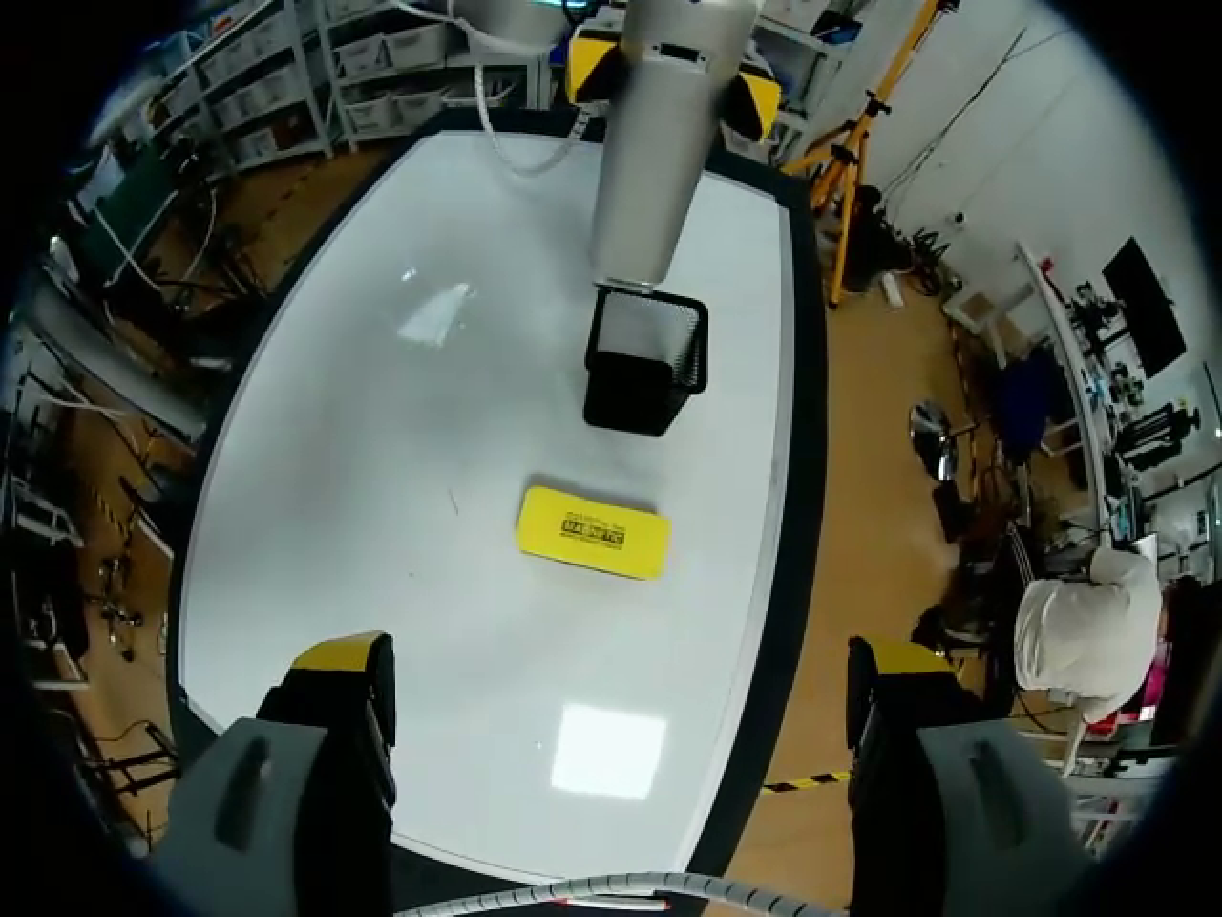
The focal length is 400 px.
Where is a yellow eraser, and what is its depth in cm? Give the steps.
Pixel: (562, 526)
Opposite edges: (519, 516), (664, 551)
Size in pixels = √((664 − 519)² + (551 − 516)²) = 149 px
Actual size ≈ 10.8 cm
Depth = focal length × actual size ÷ size in pixels = 400 × 10.8 ÷ 149 = 29.0 cm
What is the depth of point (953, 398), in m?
1.50
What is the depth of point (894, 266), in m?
1.41
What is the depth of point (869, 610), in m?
1.16
